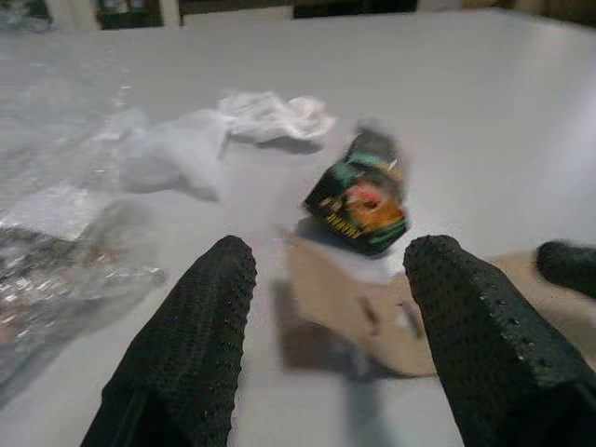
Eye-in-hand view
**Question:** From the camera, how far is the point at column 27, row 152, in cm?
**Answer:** 15.7

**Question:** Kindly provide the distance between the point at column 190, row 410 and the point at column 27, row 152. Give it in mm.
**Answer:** 149

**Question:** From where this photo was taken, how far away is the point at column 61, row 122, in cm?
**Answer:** 17.1

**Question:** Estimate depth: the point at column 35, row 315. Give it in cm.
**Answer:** 13.8

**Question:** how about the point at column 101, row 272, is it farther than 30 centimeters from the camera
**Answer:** no

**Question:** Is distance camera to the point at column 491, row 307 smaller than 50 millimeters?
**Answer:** no

